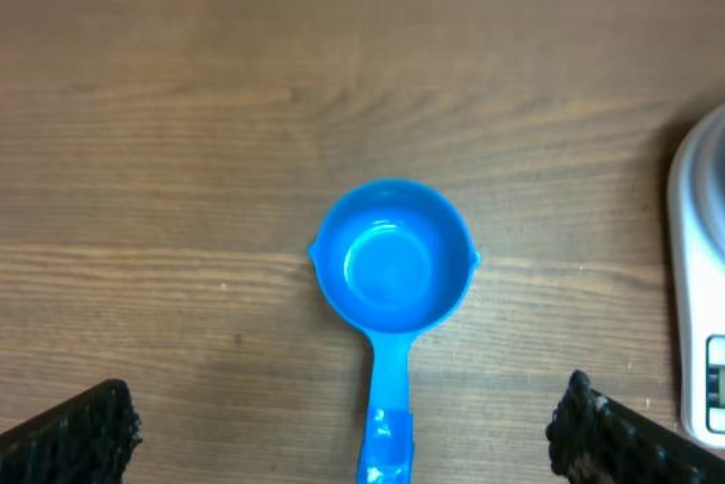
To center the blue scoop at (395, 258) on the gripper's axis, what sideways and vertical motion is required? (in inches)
1.1 in right / 2.4 in down
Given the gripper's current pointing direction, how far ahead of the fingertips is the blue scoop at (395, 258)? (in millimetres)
about 186 mm
